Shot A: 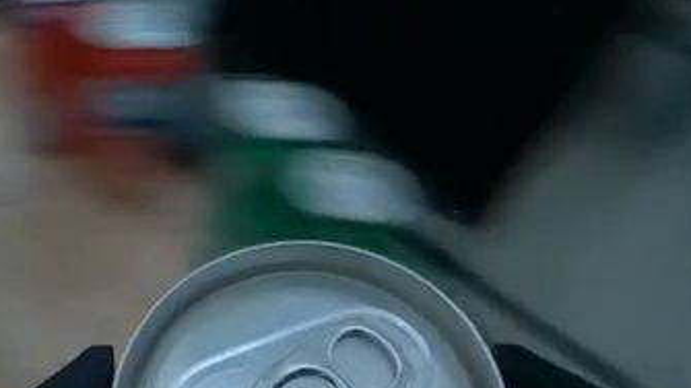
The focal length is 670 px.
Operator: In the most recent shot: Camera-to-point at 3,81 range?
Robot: Close to 52.4cm.
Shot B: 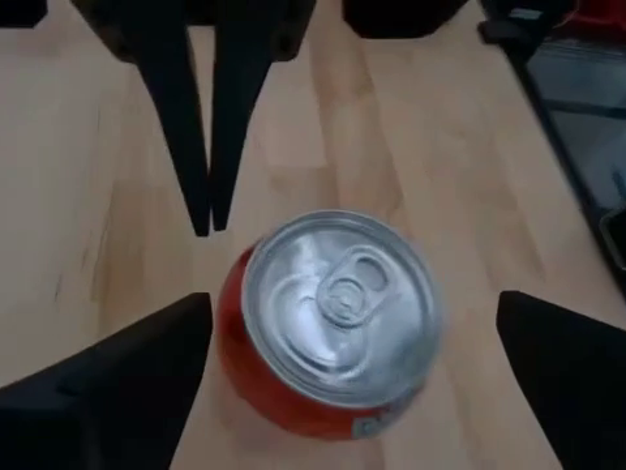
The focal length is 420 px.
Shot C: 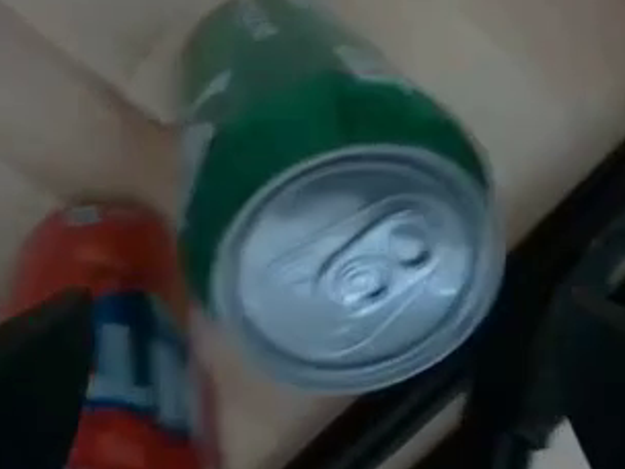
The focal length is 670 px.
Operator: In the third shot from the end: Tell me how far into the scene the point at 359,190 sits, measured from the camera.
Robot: 36.4cm or so.
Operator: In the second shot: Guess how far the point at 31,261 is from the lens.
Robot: Approximately 21.9cm.
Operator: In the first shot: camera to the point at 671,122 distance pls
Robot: Estimated at 248.3cm.
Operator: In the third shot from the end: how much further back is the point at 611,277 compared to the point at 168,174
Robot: About 146.3cm further away.
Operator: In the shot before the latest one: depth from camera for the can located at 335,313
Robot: 11.3cm, roughly.
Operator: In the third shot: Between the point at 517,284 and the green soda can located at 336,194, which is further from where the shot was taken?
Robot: The point at 517,284 is more distant.
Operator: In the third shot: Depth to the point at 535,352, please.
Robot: Depth: 26.3cm.
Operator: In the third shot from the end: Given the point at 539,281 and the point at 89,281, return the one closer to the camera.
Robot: The point at 89,281 is the nearer one.
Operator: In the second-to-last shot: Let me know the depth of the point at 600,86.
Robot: It's 199.3cm away.
